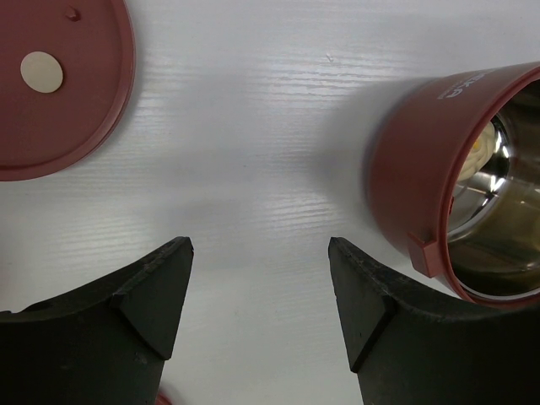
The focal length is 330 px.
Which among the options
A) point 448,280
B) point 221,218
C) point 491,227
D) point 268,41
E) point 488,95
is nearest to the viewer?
point 488,95

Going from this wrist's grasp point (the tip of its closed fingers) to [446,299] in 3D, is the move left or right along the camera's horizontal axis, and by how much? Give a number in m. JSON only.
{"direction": "right", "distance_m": 0.047}

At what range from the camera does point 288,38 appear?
0.21 meters

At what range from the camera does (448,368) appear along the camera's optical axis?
5.6cm

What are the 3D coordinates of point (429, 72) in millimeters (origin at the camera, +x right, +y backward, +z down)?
(115, -240, -98)

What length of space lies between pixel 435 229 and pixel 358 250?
68mm

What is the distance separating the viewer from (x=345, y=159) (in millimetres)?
244

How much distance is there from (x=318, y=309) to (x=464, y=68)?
21.9 cm

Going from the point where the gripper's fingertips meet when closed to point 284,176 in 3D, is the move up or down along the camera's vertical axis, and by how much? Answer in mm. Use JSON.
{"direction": "up", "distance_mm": 38}

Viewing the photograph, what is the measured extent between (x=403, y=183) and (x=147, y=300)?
15.4 centimetres

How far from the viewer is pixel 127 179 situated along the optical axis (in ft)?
0.70

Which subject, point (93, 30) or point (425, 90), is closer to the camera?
point (93, 30)

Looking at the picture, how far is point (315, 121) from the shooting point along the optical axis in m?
0.23

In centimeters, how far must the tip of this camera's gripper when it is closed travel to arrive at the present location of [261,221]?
9.4

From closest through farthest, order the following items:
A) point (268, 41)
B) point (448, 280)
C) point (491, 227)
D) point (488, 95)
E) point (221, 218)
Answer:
point (488, 95) → point (448, 280) → point (268, 41) → point (221, 218) → point (491, 227)

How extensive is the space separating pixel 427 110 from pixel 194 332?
22.7 centimetres

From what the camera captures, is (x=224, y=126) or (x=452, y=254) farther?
(x=452, y=254)

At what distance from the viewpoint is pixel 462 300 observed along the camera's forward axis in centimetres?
8.0

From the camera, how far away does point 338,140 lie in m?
0.24

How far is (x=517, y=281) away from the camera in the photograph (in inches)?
8.42

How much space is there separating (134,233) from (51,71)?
0.11 metres

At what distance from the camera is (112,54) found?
183mm

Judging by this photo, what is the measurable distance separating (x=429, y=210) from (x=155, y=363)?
14.4cm

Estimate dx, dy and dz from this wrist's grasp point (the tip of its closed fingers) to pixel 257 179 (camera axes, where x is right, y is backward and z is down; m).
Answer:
(-0.004, -0.084, -0.036)

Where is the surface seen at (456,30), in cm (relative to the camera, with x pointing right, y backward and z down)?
(13.2, -23.5, -12.7)

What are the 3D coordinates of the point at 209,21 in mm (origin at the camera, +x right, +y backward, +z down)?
(-38, -198, -112)

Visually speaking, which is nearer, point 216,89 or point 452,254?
point 216,89
